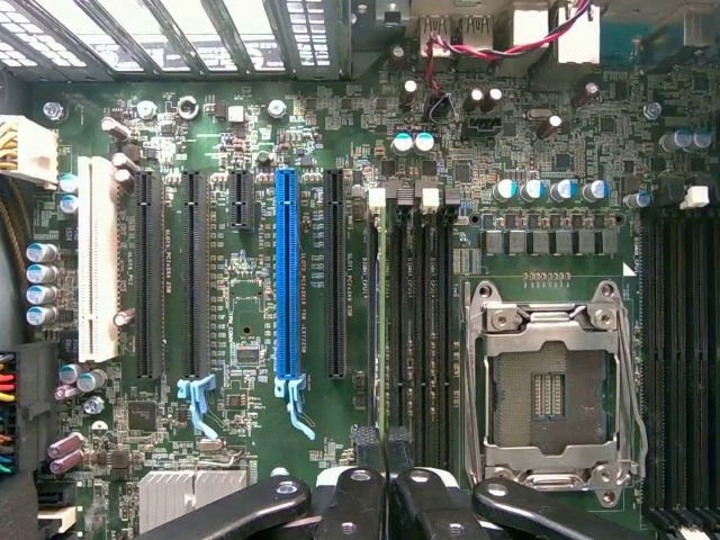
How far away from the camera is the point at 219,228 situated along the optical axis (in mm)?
198

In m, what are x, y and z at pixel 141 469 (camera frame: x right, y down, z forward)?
(-0.098, 0.087, 0.197)

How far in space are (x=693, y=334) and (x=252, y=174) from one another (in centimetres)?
21.2

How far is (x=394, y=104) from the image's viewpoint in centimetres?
20.0

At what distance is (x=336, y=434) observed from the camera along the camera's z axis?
19.9cm

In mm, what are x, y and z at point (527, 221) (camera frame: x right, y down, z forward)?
(76, -25, 200)

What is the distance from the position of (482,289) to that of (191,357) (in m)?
0.132

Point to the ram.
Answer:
[383, 316]

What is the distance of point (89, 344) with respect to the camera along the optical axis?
18.4cm

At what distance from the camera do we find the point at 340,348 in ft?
0.633

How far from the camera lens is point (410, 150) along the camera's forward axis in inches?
7.68

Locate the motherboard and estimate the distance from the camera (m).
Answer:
(242, 305), 0.198 m

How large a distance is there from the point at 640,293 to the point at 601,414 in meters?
0.058

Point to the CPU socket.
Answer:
(551,388)

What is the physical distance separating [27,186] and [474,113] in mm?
200

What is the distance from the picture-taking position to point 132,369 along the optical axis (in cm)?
19.7

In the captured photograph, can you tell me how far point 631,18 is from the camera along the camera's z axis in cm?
18.3
